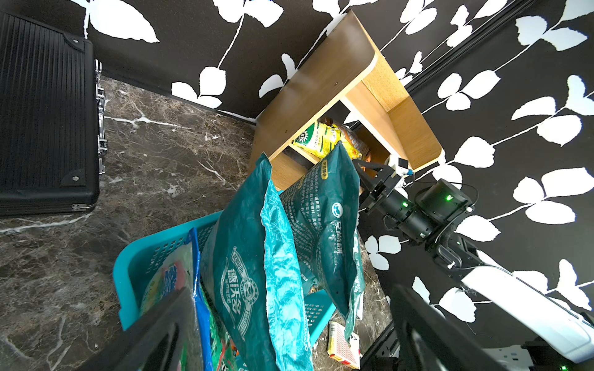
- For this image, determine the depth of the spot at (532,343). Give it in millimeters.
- 391 millimeters
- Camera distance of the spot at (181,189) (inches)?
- 16.9 inches
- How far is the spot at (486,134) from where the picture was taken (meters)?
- 0.688 meters
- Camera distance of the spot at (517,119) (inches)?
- 25.3 inches
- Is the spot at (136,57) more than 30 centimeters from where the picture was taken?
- yes
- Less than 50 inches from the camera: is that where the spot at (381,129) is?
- yes
